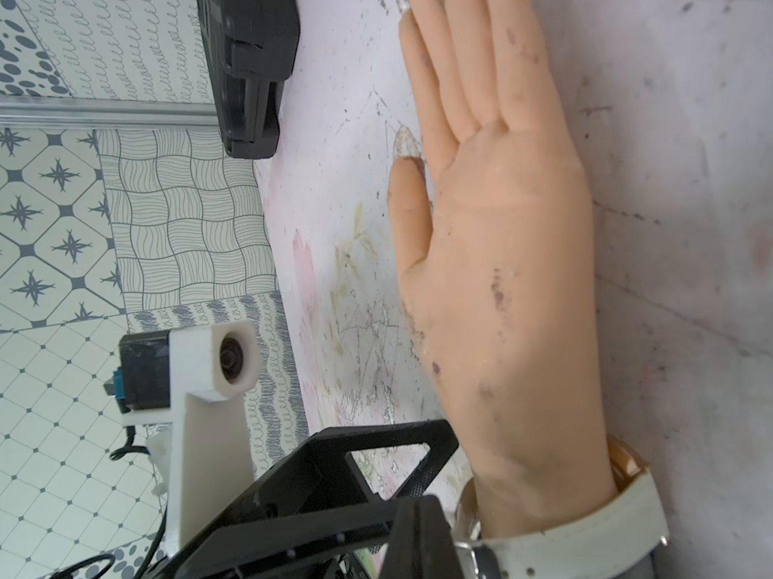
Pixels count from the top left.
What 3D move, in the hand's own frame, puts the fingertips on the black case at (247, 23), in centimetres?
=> Left: 14.2 cm, up: 15.3 cm, forward: 30.8 cm.
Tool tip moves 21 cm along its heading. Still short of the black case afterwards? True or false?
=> True.
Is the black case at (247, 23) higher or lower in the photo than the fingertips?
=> Higher.
